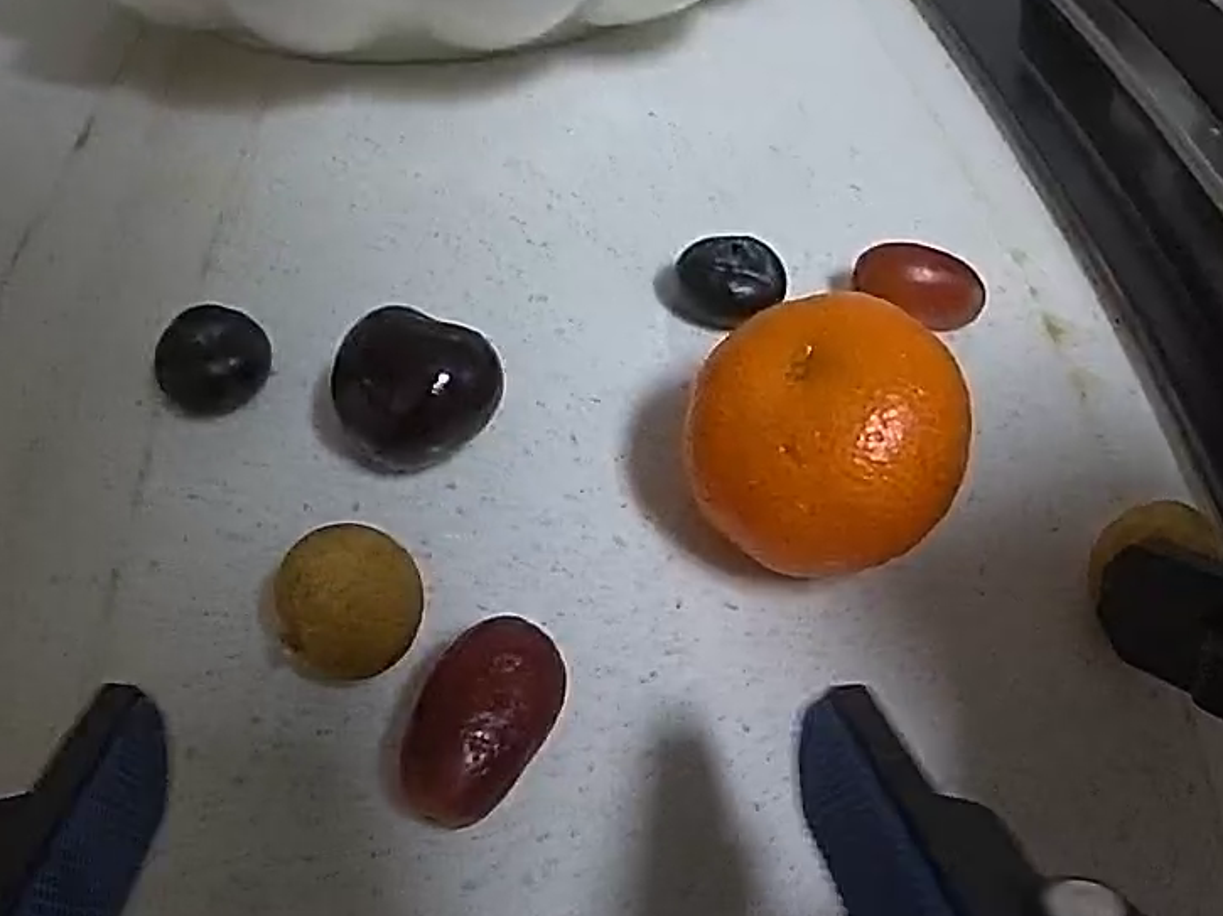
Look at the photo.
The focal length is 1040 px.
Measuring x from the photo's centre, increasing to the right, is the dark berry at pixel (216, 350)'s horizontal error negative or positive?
negative
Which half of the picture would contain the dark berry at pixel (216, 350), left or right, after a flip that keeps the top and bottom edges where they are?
right
